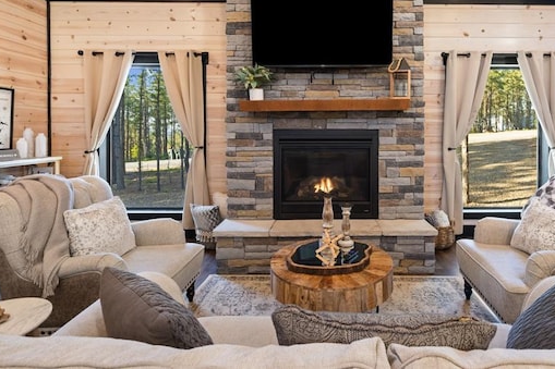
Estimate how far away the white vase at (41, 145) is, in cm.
403.5
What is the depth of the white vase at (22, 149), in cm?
384.2
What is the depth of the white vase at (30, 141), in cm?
399.1
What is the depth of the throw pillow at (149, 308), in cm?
107.4
